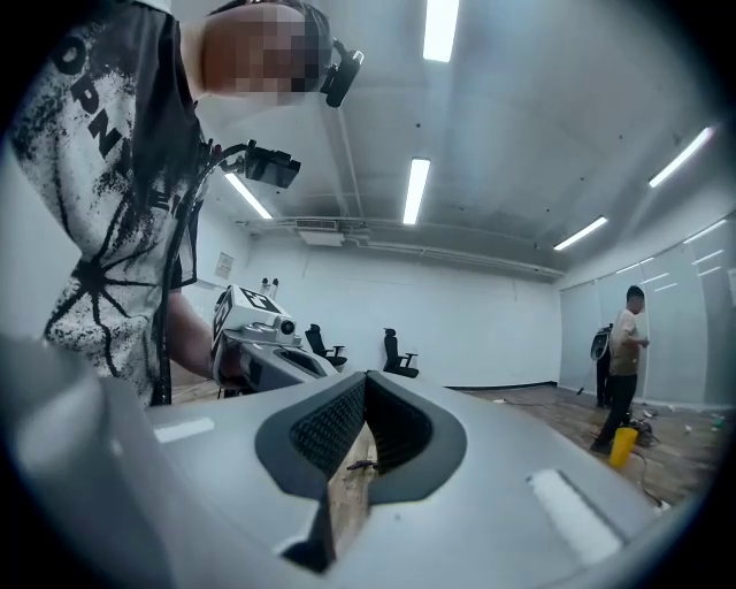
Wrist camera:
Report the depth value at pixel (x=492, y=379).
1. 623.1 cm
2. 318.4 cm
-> 2.
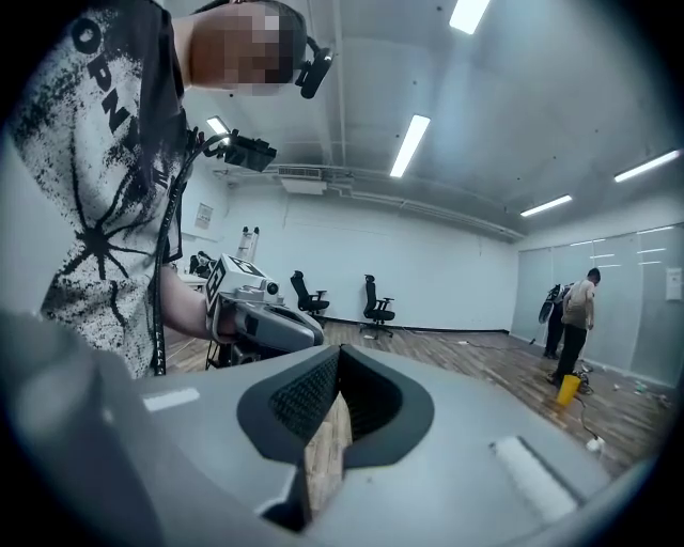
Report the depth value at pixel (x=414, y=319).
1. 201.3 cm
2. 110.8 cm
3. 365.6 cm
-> 3.
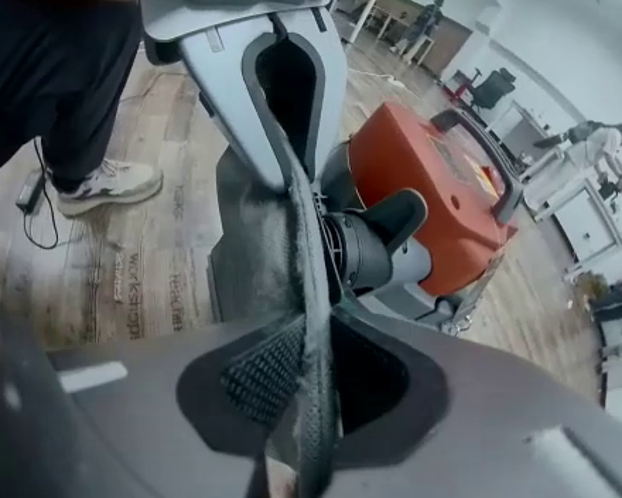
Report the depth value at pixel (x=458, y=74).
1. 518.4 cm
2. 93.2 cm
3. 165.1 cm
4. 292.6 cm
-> 4.
